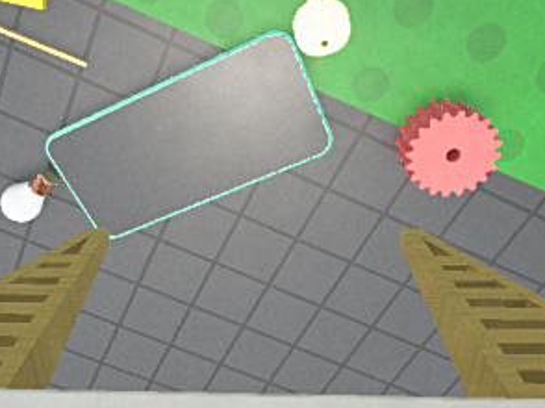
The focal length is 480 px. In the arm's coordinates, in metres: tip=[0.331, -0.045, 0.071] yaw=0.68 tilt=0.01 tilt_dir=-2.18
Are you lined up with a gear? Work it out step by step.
Gear: at (438, 138)
Going straight down, the gripper lands at: (255, 88)
Offset right in the image ≈ 0.095 m
Offset up in the image ≈ -0.024 m
Image right, in the arm's axes = (cos(yaw), sin(yaw)) = (cos(0.68), sin(0.68)) = (0.778, 0.629)
Image up, in the arm's axes = (-sin(yaw), cos(yaw)) = (-0.629, 0.778)
Move = offset right × image right + offset up × image up = 0.095 × (0.778, 0.629) + (-0.024) × (-0.629, 0.778) = (0.089, 0.041) m
Target = tip + move = (0.331, -0.045) + (0.089, 0.041) = (0.420, -0.004) m
Distance to move = √(0.089² + 0.041²) = 0.098 m
Lined up (within 0.02 m)? 0.098 ≥ 0.02, so no
